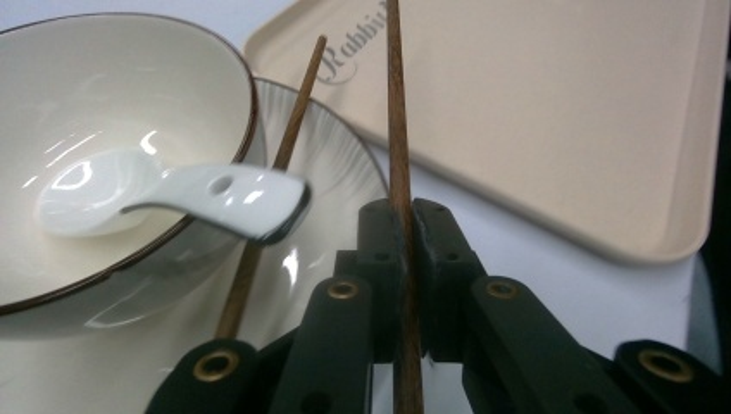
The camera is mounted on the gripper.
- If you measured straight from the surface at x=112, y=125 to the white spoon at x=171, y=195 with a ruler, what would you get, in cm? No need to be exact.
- That's roughly 9 centimeters.
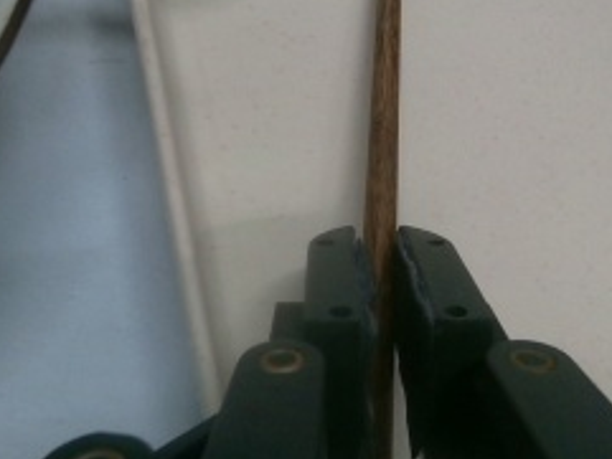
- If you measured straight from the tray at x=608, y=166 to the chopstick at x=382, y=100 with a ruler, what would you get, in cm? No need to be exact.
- That's roughly 7 centimeters.
